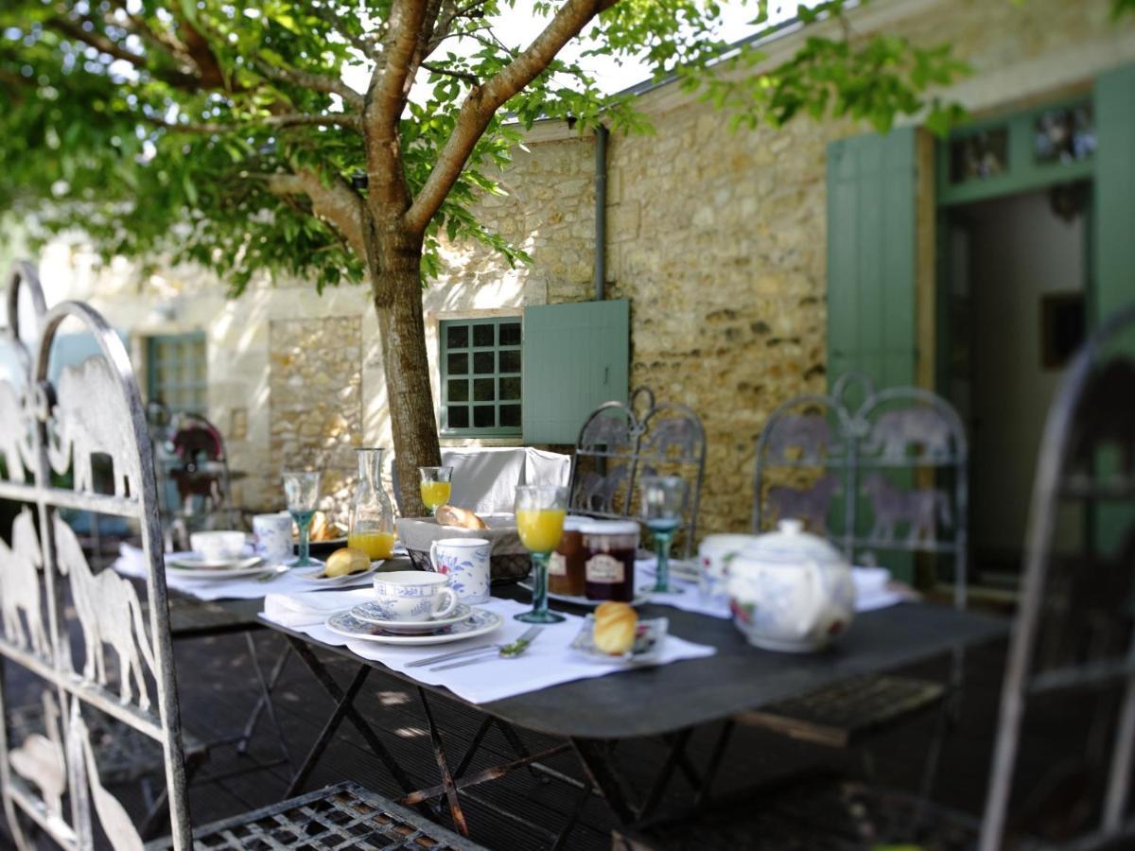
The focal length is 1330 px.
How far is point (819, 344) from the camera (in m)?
1.16
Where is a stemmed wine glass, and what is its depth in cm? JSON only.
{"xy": [540, 540], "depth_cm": 147.4}
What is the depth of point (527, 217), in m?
1.53
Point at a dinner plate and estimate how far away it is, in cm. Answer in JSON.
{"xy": [436, 636], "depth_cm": 143.1}
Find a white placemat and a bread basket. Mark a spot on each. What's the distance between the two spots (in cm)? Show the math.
White placemat: at (480, 675), depth ≈ 134.7 cm
Bread basket: at (495, 533), depth ≈ 166.0 cm
Gap across the image ≈ 11.8 cm
Depth gap = 166.0 - 134.7 = 31.3 cm
Distance = sqrt(gap across the image^2 + depth gap^2) = sqrt(11.8^2 + 31.3^2) = 33.5 cm
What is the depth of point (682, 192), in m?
1.31
